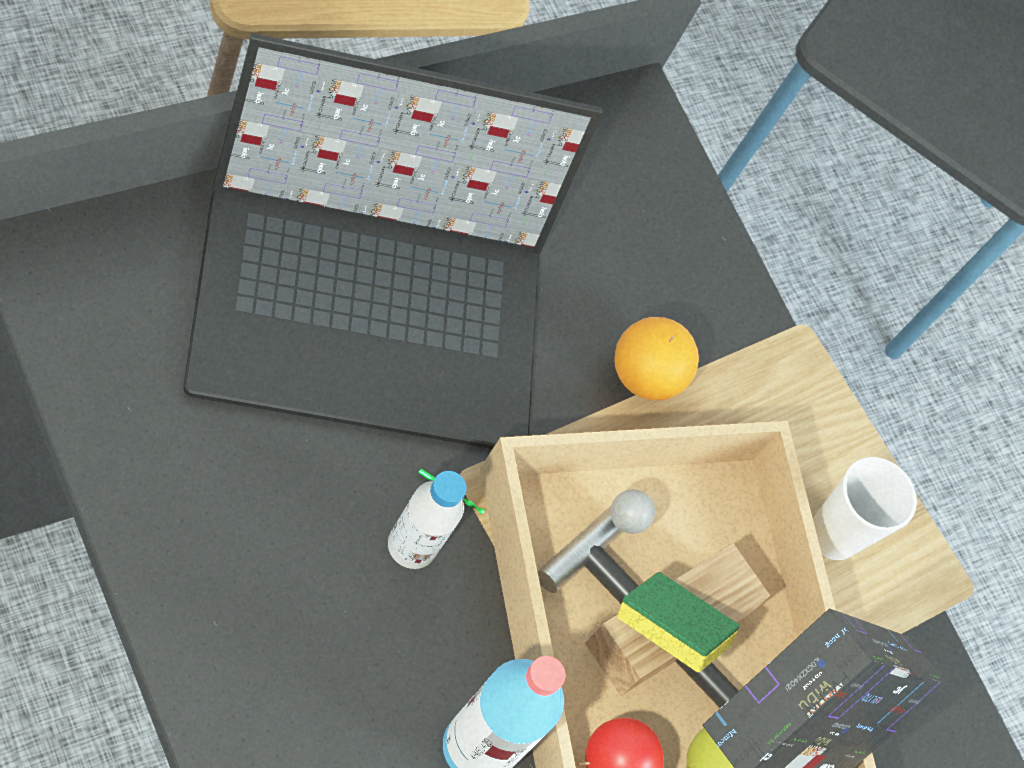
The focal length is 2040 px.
### How far from the camera would you say the laptop at pixel 380,244 is (m)? Just the number.
2.05

### Along the viewing direction, how far away is the point at 590,295 (m)? Just the number.
2.11

### Give me the range from the camera to the point at 566,766. [m] Just the number.
1.80

